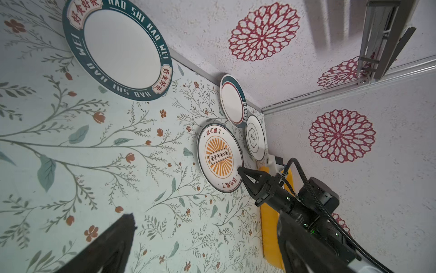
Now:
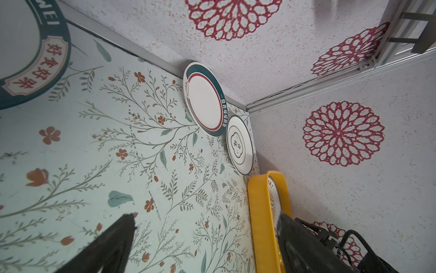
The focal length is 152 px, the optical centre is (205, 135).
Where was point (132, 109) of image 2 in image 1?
[192, 104]
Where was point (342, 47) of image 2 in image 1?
[340, 67]
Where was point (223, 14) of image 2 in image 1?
[251, 46]
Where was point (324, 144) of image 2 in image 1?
[326, 143]
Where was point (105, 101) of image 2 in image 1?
[182, 98]
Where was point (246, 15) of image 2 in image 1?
[266, 47]
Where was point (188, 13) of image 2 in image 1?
[229, 46]
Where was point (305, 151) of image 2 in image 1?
[310, 149]
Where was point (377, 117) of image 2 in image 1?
[370, 124]
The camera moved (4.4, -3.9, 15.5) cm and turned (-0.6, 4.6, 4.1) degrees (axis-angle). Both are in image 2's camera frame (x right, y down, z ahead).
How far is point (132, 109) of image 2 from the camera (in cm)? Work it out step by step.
Same point in image 1: (192, 104)
Lens distortion: small
Without the rotation = (192, 104) rotated by (0.6, -4.6, -4.1) degrees = (177, 103)
Shift in x = 177 - 132 = 45 px
Pixels from centre = 177 - 205 = -28 px
Depth = (focal length · move right - pixels from centre · move ahead) / shift = (152 · 4.4 - (-28) · 15.5) / 45 = (668.8 - (-434)) / 45 = 1102.8 / 45 = 24.5 cm
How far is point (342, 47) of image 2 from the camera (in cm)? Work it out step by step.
Same point in image 1: (340, 67)
Lens distortion: small, but non-square pixels can throw off triangulation
Depth ≈ 40.4 cm
